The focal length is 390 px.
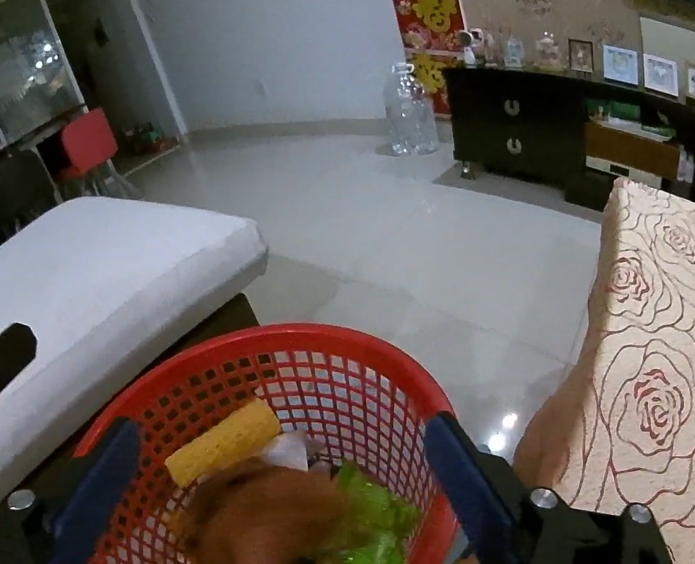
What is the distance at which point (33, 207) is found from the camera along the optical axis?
5.317 ft

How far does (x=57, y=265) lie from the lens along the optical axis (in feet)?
1.57

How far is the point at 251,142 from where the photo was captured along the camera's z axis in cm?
256.0

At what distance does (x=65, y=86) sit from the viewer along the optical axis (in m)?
2.35

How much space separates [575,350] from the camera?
29.15 inches

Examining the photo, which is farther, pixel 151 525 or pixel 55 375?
pixel 55 375

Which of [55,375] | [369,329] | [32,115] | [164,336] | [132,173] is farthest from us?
[132,173]

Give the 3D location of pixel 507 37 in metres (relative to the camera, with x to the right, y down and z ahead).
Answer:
(0.612, -0.881, 1.117)

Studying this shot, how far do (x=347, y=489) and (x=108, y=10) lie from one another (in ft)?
14.66

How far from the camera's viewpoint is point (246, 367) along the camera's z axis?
0.830 feet

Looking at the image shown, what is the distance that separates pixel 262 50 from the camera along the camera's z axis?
2.20m

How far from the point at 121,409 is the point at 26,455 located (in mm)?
238

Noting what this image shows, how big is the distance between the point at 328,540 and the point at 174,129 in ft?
12.84

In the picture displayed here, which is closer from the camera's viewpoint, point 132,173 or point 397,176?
point 397,176

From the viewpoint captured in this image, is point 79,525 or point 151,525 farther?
point 151,525

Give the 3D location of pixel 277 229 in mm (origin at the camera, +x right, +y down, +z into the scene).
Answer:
(-257, -198, 1420)

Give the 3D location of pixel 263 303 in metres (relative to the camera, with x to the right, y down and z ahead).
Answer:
(-0.234, 0.059, 1.068)

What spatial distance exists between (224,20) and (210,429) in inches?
111.35

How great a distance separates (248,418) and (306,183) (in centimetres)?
158.3

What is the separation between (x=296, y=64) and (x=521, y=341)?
2.09 metres

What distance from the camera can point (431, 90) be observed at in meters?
1.72

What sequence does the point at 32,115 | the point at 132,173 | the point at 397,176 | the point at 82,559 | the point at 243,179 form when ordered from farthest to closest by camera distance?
the point at 132,173, the point at 32,115, the point at 243,179, the point at 397,176, the point at 82,559

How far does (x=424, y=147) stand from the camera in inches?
68.64
